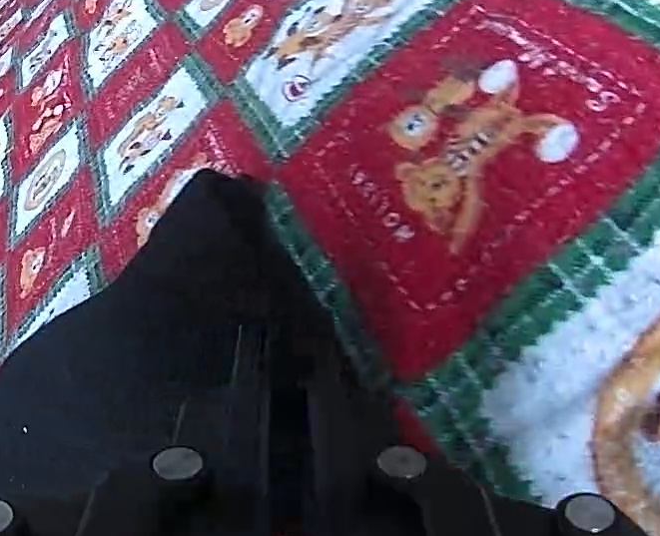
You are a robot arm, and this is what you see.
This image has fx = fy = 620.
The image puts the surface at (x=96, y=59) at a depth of four hundred eighty-seven millimetres.
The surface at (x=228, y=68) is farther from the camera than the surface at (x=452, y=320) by one hundred sixty-three millimetres.
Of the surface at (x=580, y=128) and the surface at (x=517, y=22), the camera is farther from the surface at (x=517, y=22).
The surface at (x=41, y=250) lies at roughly three hundred forty-nine millimetres from the camera.
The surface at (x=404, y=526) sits seventy-five millimetres from the camera.
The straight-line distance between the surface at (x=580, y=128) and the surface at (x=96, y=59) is four hundred sixty-nine millimetres.
